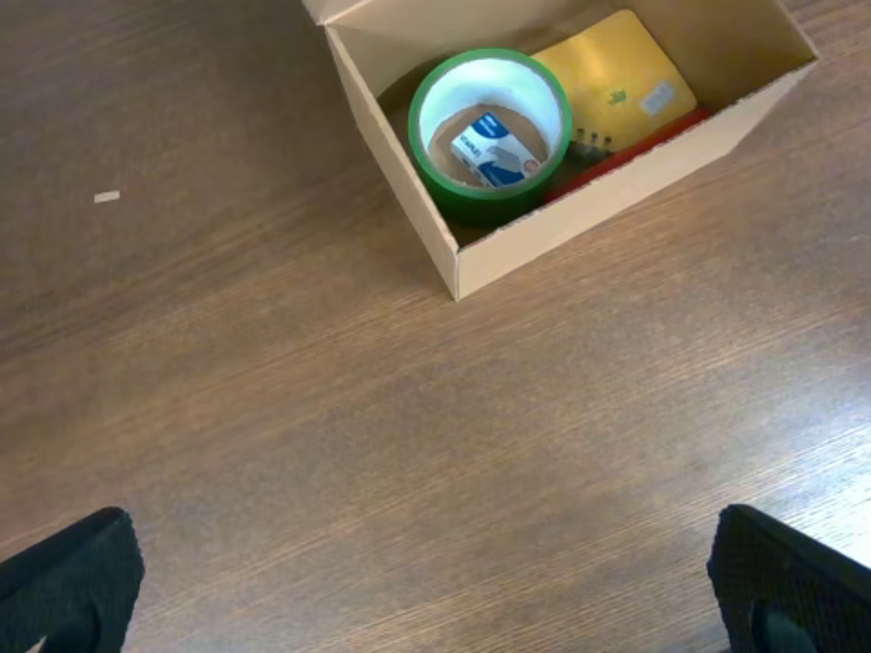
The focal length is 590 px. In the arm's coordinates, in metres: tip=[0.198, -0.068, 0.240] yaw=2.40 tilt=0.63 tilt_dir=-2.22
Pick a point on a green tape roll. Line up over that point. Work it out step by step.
Green tape roll: pixel (490, 75)
Spot straight below the gripper: (459, 460)
Offset right in the image: about 0.018 m
Offset up in the image: about 0.226 m
Image right, in the arm's axes = (cos(yaw), sin(yaw)) = (cos(2.40), sin(2.40)) = (-0.737, 0.675)
Image up, in the arm's axes = (-sin(yaw), cos(yaw)) = (-0.675, -0.737)
Move = offset right * image right + offset up * image up = 0.018 * (-0.737, 0.675) + 0.226 * (-0.675, -0.737) = (-0.166, -0.154) m
Target = tip + move = (0.198, -0.068) + (-0.166, -0.154) = (0.032, -0.222) m
Distance to move = sqrt((-0.166)^2 + (-0.154)^2) = 0.226 m
Lined up already (within 0.02 m)? 0.226 >= 0.02, so no
